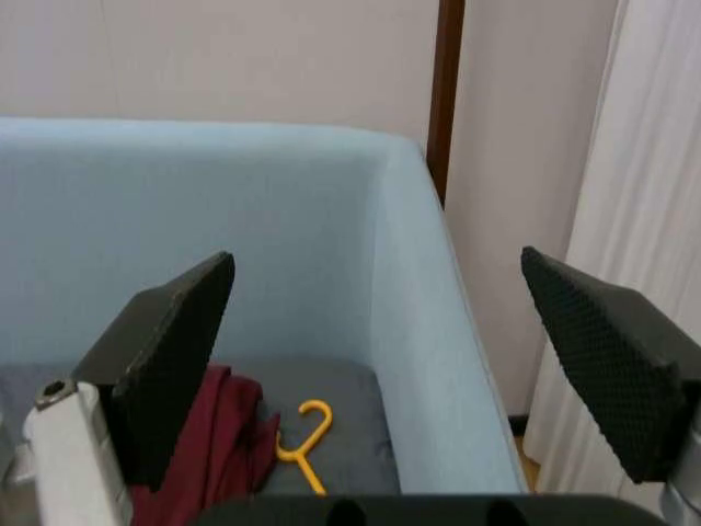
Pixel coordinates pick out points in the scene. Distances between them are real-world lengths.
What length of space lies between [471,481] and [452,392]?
3.12 inches

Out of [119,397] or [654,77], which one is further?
[654,77]

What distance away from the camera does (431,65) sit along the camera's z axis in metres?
0.843

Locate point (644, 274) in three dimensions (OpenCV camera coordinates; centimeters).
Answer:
(62.0, 1.8, 73.2)

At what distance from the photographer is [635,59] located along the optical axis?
751 mm

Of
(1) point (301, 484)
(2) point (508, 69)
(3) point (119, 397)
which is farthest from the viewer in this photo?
(2) point (508, 69)

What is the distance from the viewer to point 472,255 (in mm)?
994

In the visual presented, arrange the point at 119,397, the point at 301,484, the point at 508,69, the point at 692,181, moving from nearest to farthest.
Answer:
the point at 119,397, the point at 301,484, the point at 692,181, the point at 508,69

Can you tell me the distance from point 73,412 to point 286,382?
66.2 cm

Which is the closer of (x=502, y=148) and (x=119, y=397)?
(x=119, y=397)

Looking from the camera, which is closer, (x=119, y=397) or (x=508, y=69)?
(x=119, y=397)

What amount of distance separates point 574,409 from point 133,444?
1.124 m

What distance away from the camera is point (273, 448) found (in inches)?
20.85

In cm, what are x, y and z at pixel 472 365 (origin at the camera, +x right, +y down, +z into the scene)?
(14.5, 8.8, 40.8)

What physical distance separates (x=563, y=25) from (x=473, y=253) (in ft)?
1.511

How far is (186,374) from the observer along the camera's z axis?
0.301ft

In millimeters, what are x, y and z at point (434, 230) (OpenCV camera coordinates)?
(146, -40, 593)

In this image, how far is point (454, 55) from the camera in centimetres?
68.7

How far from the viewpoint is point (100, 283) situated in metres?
0.755

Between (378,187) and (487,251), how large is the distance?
429mm

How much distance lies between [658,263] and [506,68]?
0.456m

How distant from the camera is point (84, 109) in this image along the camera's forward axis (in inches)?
31.81

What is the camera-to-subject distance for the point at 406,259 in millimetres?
575
